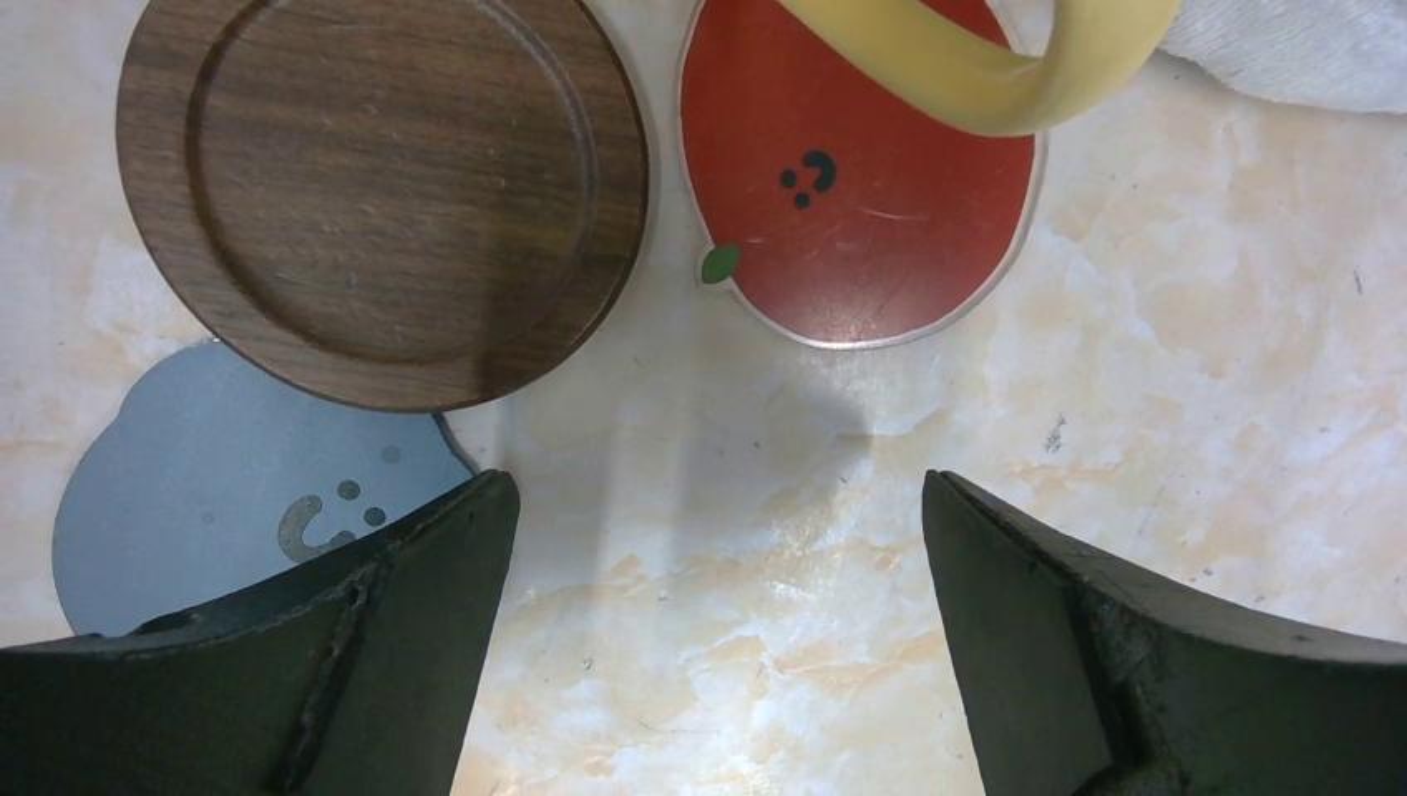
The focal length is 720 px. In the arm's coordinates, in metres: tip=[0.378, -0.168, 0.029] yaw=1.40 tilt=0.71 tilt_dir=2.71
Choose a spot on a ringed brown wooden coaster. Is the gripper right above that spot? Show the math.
Ringed brown wooden coaster: at (384, 156)
Going straight down, the gripper lands at: (703, 473)
Error right in the picture ≈ -0.060 m
Error up in the picture ≈ 0.066 m
Picture right, in the arm's axes = (cos(yaw), sin(yaw)) = (cos(1.40), sin(1.40)) = (0.170, 0.985)
Picture up, in the arm's axes = (-sin(yaw), cos(yaw)) = (-0.985, 0.170)
Move = error right · picture right + error up · picture up = -0.060 · (0.170, 0.985) + 0.066 · (-0.985, 0.170) = (-0.075, -0.048) m
Goal = tip + move = (0.378, -0.168) + (-0.075, -0.048) = (0.303, -0.216) m
Distance to move = √((-0.075)² + (-0.048)²) = 0.089 m
Lined up (within 0.02 m)? 0.089 ≥ 0.02, so no
